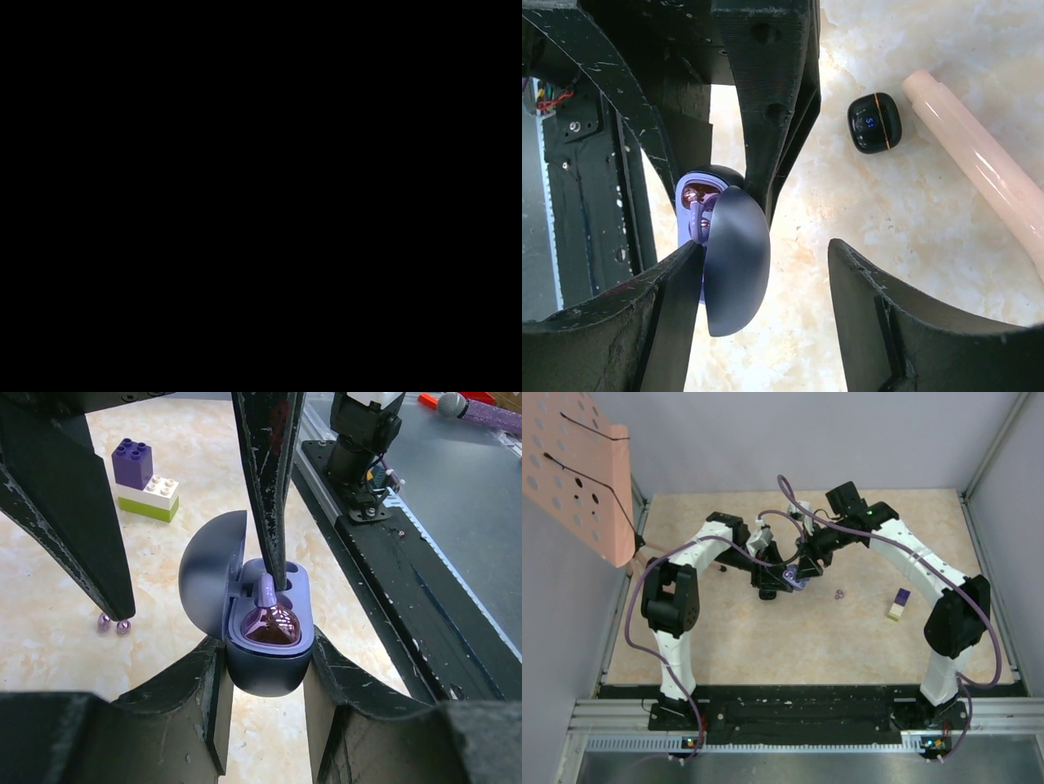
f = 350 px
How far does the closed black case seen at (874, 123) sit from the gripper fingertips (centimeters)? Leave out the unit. 20.7
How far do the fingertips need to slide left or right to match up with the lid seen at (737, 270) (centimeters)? left: 1.0
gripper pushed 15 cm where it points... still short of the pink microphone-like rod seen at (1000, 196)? nope
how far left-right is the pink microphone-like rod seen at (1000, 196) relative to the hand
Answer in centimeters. right: 17.9
